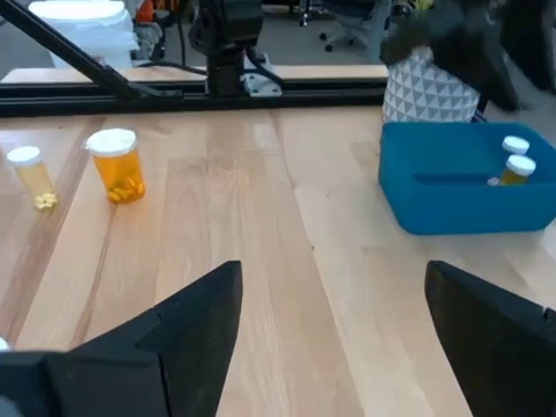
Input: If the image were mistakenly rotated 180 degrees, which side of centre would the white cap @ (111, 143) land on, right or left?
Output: right
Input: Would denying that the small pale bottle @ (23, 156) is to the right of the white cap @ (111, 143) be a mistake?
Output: no
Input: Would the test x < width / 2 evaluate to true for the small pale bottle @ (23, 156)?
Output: yes
